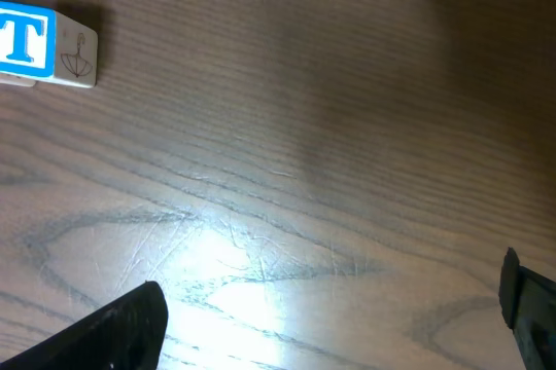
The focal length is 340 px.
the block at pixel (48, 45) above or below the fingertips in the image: above
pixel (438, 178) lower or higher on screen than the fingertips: higher
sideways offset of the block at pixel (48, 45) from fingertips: 124 millimetres to the left
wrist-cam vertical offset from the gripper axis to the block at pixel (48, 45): 66 millimetres up
